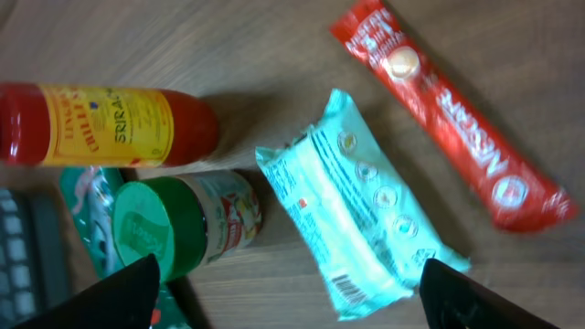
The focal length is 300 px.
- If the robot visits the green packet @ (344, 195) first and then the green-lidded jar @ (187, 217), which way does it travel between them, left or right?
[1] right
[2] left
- [2] left
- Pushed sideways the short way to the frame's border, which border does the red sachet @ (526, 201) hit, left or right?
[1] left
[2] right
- [2] right
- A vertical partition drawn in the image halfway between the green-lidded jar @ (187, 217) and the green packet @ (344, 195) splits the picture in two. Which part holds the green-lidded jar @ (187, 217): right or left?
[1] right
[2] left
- [2] left
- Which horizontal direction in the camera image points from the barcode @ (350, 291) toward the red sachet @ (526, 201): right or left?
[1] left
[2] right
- [2] right
